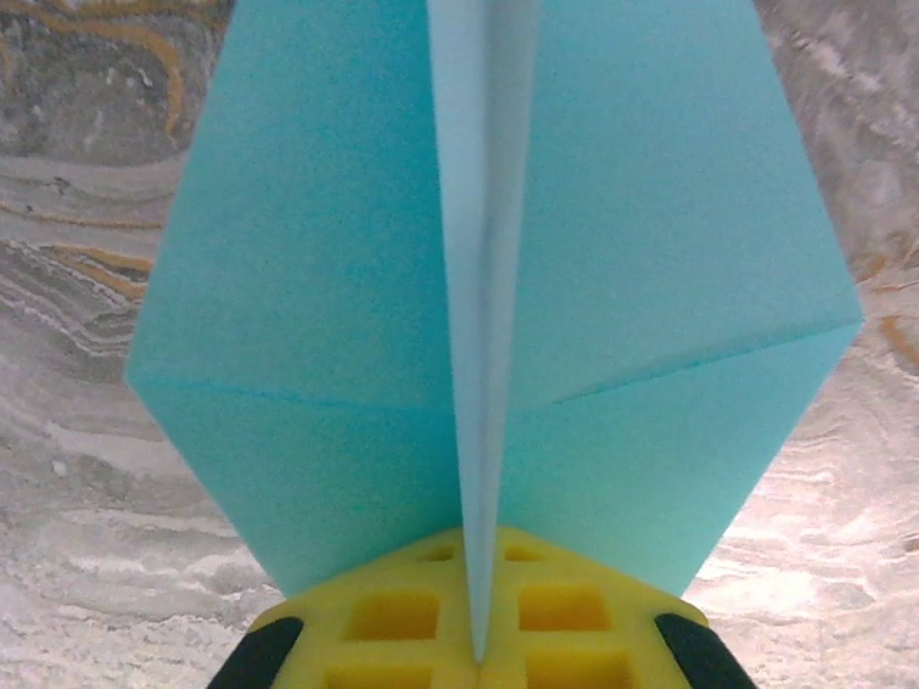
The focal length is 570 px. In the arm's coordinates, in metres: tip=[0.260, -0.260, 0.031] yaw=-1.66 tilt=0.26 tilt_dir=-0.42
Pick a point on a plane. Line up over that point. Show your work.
Plane: at (318, 287)
Where the gripper would land: (467, 511)
Gap right in the picture ≈ -0.018 m
Gap up in the picture ≈ 0.048 m
Picture right, in the arm's axes = (cos(yaw), sin(yaw)) = (cos(-1.66), sin(-1.66)) = (-0.089, -0.996)
Picture up, in the arm's axes = (-sin(yaw), cos(yaw)) = (0.996, -0.089)
Move = gap right × picture right + gap up × picture up = -0.018 × (-0.089, -0.996) + 0.048 × (0.996, -0.089) = (0.049, 0.014) m
New position = tip + move = (0.260, -0.260) + (0.049, 0.014) = (0.309, -0.246) m
Distance to move = √(0.049² + 0.014²) = 0.051 m
Lined up already (within 0.02 m)? 0.051 ≥ 0.02, so no
